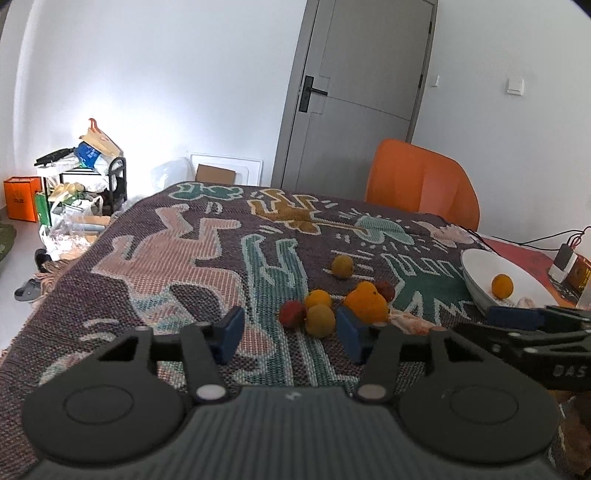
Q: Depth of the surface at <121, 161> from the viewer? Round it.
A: About 1.5 m from the camera.
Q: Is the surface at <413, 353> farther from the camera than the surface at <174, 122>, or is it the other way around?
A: That's the surface at <174, 122>.
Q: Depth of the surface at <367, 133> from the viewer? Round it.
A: About 1.6 m.
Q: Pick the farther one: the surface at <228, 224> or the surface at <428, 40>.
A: It would be the surface at <428, 40>.
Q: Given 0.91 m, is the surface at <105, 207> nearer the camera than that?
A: nope
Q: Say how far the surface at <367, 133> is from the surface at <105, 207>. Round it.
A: The distance is about 1.7 m.
